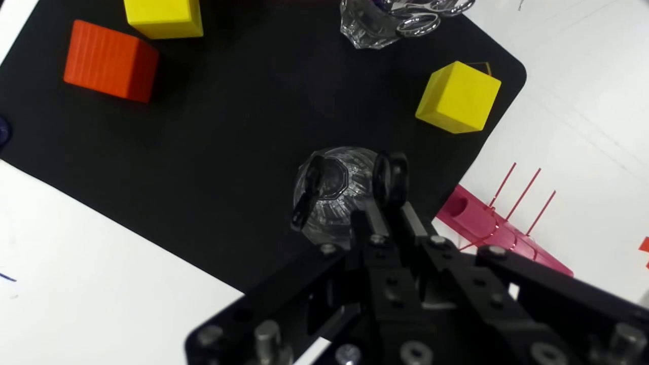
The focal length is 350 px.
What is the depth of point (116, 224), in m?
0.348
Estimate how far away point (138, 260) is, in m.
0.356
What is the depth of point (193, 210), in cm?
35.5
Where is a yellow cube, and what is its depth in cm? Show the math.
Position in the image: (460, 93)
Edges: (427, 85), (490, 111)
Size in the image = √((490 - 427)² + (111 - 85)²) = 68 px
Physical size ≈ 6.5 cm
Distance = focal length × physical size / size in the image = 350 × 6.5 / 68 = 33.5 cm
